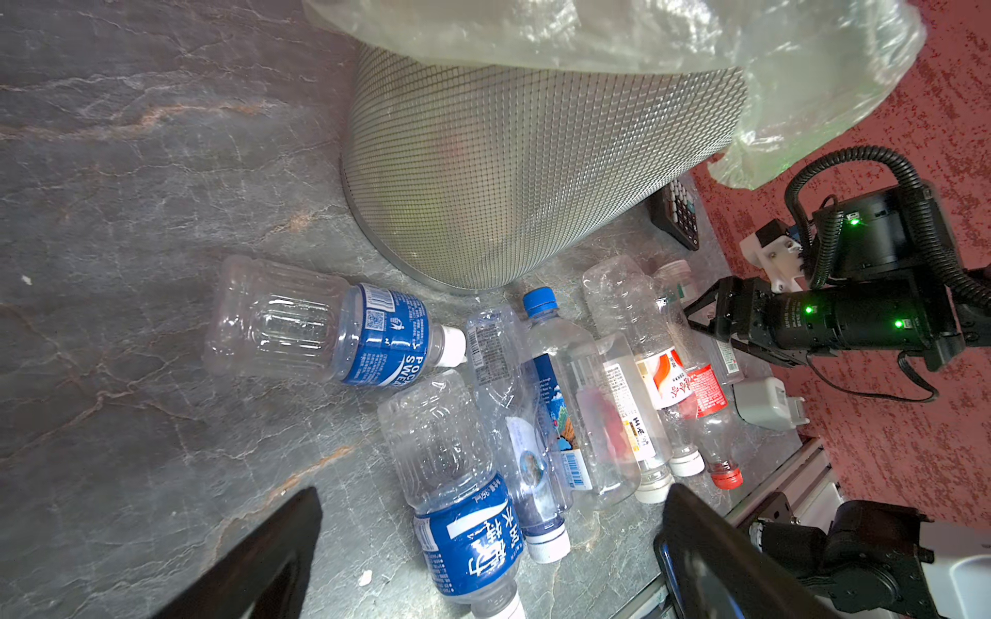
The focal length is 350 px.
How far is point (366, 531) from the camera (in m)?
0.23
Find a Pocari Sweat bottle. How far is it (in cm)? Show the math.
Location: (466, 525)
Edge pixels: (413, 518), (507, 487)
Size in pixels = sqrt((507 - 413)^2 + (518 - 487)^2) = 99 px
Actual size ≈ 6.3 cm
Distance = focal length * actual size / size in pixels = 350 * 6.3 / 99 = 22.3 cm
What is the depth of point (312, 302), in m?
0.20
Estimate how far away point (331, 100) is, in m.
0.33
